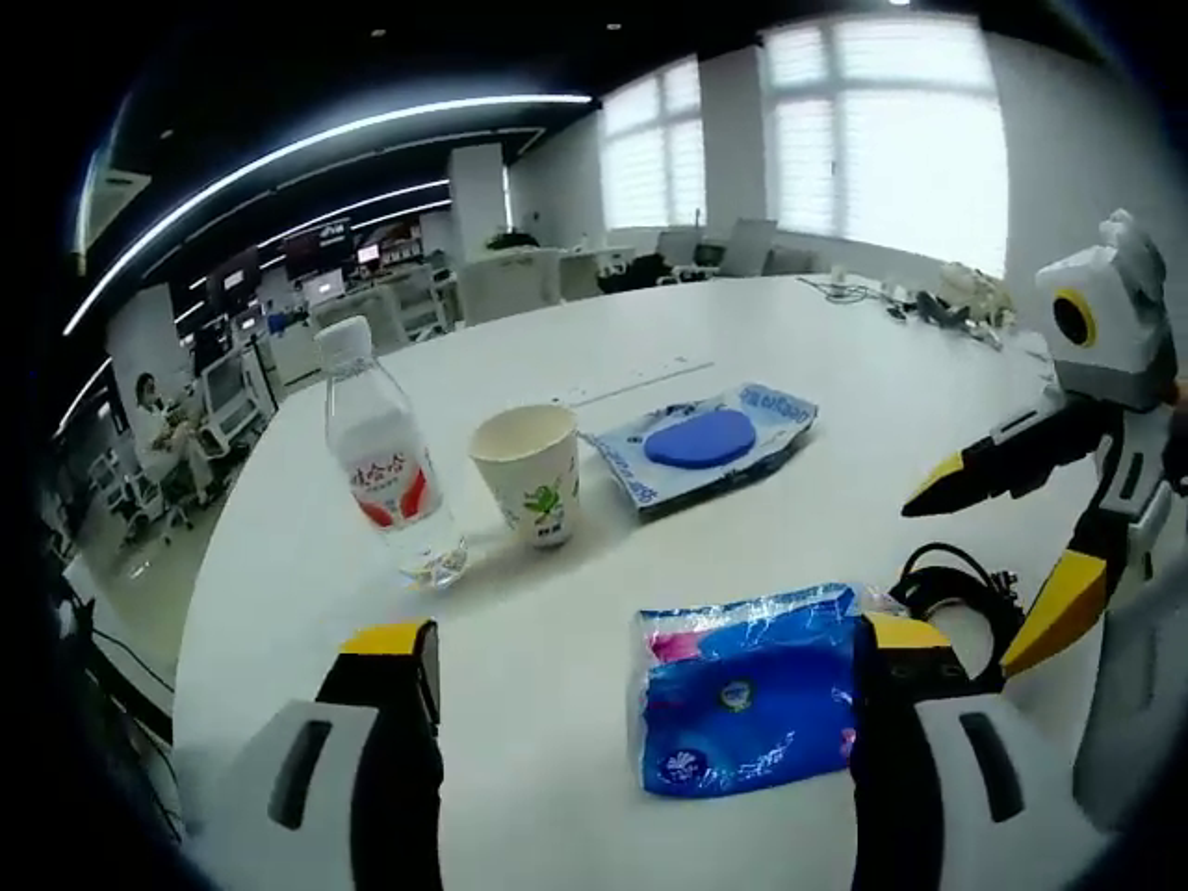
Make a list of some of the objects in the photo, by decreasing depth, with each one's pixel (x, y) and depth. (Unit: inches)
1. office chair: [676, 247]; 104.8 in
2. office chair: [418, 310]; 96.7 in
3. office chair: [494, 286]; 66.5 in
4. black cable: [836, 294]; 40.7 in
5. blue oval object: [721, 437]; 13.6 in
6. paper cup: [526, 455]; 8.4 in
7. clear plastic bottle: [377, 444]; 6.8 in
8. blue plastic packet: [737, 697]; 6.1 in

